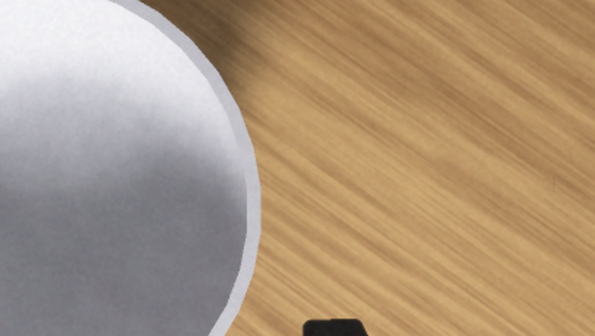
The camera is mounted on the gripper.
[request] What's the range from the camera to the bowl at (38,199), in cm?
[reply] Roughly 20.4 cm.
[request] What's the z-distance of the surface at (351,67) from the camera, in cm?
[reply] Roughly 20.5 cm.
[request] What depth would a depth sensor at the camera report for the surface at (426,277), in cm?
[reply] Roughly 21.2 cm.
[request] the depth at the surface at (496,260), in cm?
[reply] Roughly 21.2 cm.
